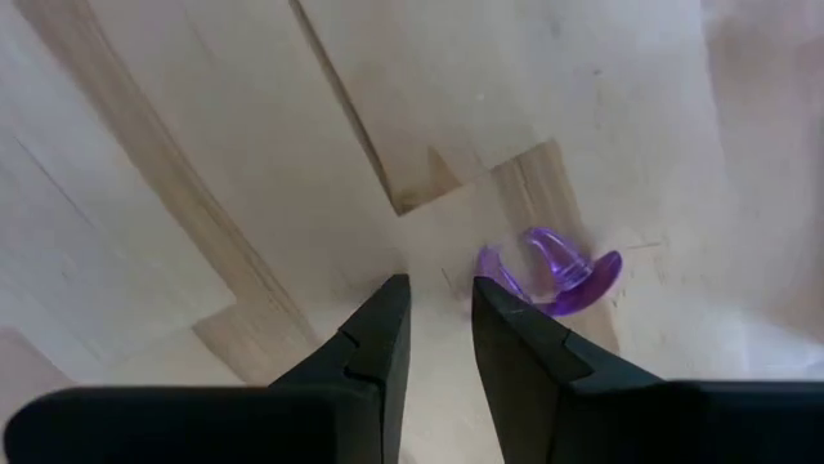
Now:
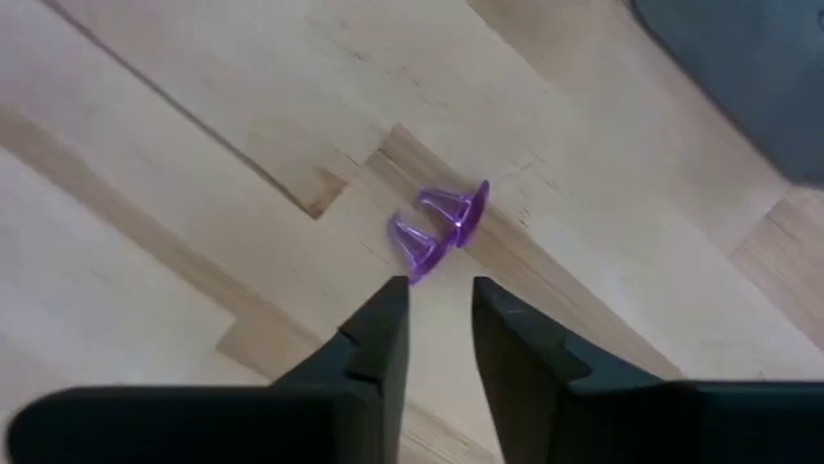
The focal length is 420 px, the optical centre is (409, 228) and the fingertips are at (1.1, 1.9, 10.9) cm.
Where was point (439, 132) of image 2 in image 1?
[590, 165]
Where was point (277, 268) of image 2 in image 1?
[319, 258]
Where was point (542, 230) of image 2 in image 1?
[629, 318]
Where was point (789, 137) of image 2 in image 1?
out of view
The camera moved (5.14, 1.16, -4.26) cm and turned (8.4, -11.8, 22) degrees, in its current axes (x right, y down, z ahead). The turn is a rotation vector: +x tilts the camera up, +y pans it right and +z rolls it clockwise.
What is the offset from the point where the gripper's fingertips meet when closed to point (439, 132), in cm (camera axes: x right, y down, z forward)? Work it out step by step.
Same point in image 1: (590, 165)
Lens distortion: small
Corrected for the turn = (590, 165) rotated by (-8.4, 11.8, -22) degrees = (666, 136)
Parallax in x = 666 - 439 = 227 px
Pixels from centre = 666 - 409 = 257 px
Depth = (focal length × move right - pixels from centre × move ahead) / parallax = (420 × 5.14 - 257 × (-4.26)) / 227 = (2158.8 - (-1094.82)) / 227 = 3253.62 / 227 = 14.3 cm
Right of the camera = (x - centre x) × depth / focal length = (439 - 409) × 14.3 / 420 = 1.0 cm
Down from the camera = (y - centre y) × depth / focal length = (132 - 228) × 14.3 / 420 = -3.3 cm
Offset = (right, down, depth) - fingertips = (1.0, -3.3, 14.3) - (1.1, 1.9, 10.9) = (-0.1, -5.2, 3.4) cm
Would the fingertips close on that exact spot? no
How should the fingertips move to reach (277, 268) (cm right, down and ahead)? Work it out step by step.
Same point in image 1: (319, 258)
Lens distortion: small
Corrected for the turn = (319, 258) rotated by (-8.4, 11.8, -22) degrees = (433, 334)
Parallax in x = 433 - 277 = 156 px
Pixels from centre = 433 - 409 = 24 px
Depth = (focal length × move right - pixels from centre × move ahead) / parallax = (420 × 5.14 - 24 × (-4.26)) / 156 = (2158.8 - (-102.24)) / 156 = 2261.04 / 156 = 14.5 cm
Right of the camera = (x - centre x) × depth / focal length = (277 - 409) × 14.5 / 420 = -4.6 cm
Down from the camera = (y - centre y) × depth / focal length = (268 - 228) × 14.5 / 420 = 1.4 cm
Offset = (right, down, depth) - fingertips = (-4.6, 1.4, 14.5) - (1.1, 1.9, 10.9) = (-5.7, -0.5, 3.6) cm
Would the fingertips close on that exact spot? no
